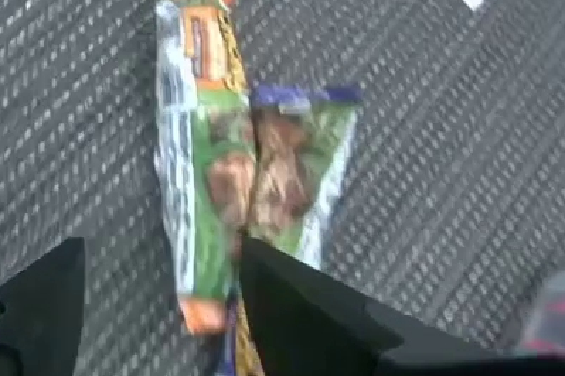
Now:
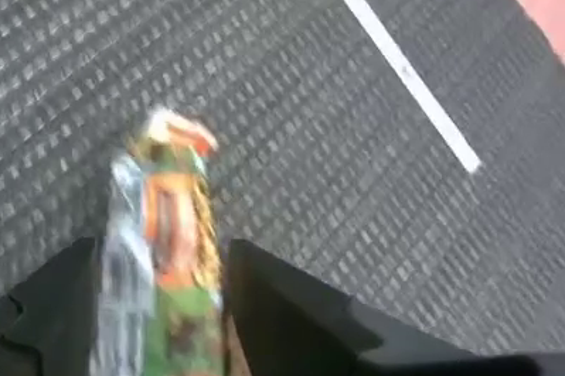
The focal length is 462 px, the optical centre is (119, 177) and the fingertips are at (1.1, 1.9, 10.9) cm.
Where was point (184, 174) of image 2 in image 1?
[210, 8]
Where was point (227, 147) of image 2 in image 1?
[246, 0]
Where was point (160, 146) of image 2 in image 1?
out of view
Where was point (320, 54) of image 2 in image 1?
out of view
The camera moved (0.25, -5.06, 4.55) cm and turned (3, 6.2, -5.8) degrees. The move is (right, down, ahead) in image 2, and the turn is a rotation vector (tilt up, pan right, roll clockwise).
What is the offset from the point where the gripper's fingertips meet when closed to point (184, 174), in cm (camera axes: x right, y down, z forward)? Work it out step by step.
Same point in image 1: (210, 8)
Lens distortion: small
With the camera's turn undone = (210, 8) rotated by (-3, -6.2, 5.8) degrees = (173, 45)
Disparity in y = 45 - 174 = -129 px
Pixels from centre = 45 - 177 = -132 px
Depth = (focal length * move down - pixels from centre * move ahead) / disparity = (462 * (-5.06) - (-132) * 4.55) / (-129) = (-2337.72 - (-600.6)) / (-129) = -1737.12 / (-129) = 13.5 cm
Right of the camera = (x - centre x) * depth / focal length = (184 - 119) * 13.5 / 462 = 1.9 cm
Down from the camera = (y - centre y) * depth / focal length = (174 - 177) * 13.5 / 462 = -0.1 cm
Offset = (right, down, depth) - fingertips = (1.9, -0.1, 13.5) - (1.1, 1.9, 10.9) = (0.8, -2.0, 2.6) cm
Is that point where the fingertips would close? no
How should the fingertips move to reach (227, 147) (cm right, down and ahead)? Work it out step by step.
Same point in image 1: (246, 0)
Lens distortion: small
With the camera's turn undone = (246, 0) rotated by (-3, -6.2, 5.8) degrees = (207, 42)
Disparity in y = 42 - 147 = -105 px
Pixels from centre = 42 - 177 = -135 px
Depth = (focal length * move down - pixels from centre * move ahead) / disparity = (462 * (-5.06) - (-135) * 4.55) / (-105) = (-2337.72 - (-614.25)) / (-105) = -1723.47 / (-105) = 16.4 cm
Right of the camera = (x - centre x) * depth / focal length = (227 - 119) * 16.4 / 462 = 3.8 cm
Down from the camera = (y - centre y) * depth / focal length = (147 - 177) * 16.4 / 462 = -1.1 cm
Offset = (right, down, depth) - fingertips = (3.8, -1.1, 16.4) - (1.1, 1.9, 10.9) = (2.7, -3.0, 5.5) cm
Is that point where the fingertips would close? no
